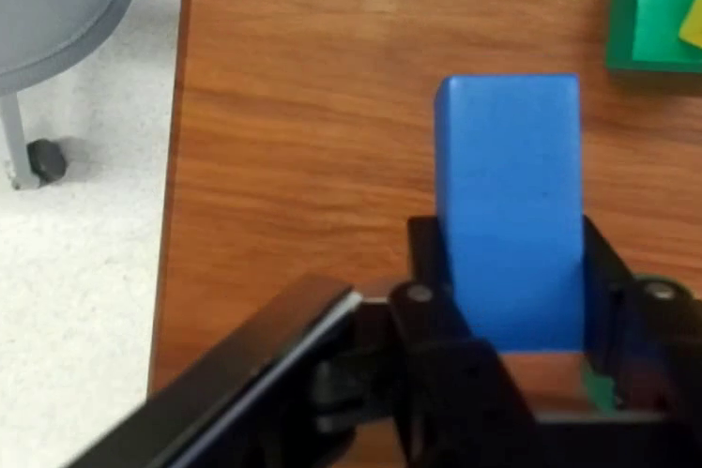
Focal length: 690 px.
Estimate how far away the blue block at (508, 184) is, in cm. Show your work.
True size ~ 6.3 cm
Opposite edges: (505, 75), (513, 353)
Size in the image = sqrt((513 - 505)**2 + (353 - 75)**2) = 278 px
Depth = focal length * true size / size in the image = 690 * 6.3 / 278 = 15.6 cm
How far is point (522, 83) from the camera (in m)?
0.155
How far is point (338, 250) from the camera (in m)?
0.266
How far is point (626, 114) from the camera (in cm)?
25.5
